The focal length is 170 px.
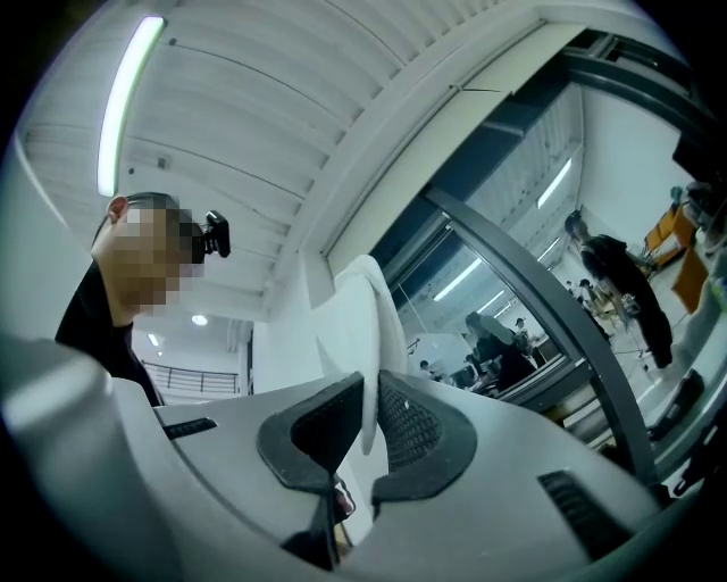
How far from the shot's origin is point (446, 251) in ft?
2.585

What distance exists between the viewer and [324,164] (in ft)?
3.989

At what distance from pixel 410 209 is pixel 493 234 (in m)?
0.483

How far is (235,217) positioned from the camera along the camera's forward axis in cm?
122.3

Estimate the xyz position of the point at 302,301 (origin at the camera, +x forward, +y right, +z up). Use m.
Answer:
(1.117, -0.458, -0.077)

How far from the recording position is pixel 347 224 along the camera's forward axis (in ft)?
4.334

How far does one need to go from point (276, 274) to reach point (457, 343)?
1718 mm

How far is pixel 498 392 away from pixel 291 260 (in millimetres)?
1762

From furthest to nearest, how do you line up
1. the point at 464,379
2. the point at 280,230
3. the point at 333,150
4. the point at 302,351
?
1. the point at 280,230
2. the point at 333,150
3. the point at 302,351
4. the point at 464,379

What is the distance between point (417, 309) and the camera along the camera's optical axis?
0.866 meters

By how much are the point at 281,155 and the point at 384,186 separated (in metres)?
0.853

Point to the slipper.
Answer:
(364,331)

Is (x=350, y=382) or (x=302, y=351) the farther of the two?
(x=302, y=351)

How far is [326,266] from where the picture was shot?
140.7 cm

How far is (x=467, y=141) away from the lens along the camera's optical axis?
2.180 ft

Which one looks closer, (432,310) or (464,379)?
(464,379)

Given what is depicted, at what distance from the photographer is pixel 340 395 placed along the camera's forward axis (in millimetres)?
79

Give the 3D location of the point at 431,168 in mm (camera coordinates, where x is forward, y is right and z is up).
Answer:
(788, 328, 658)
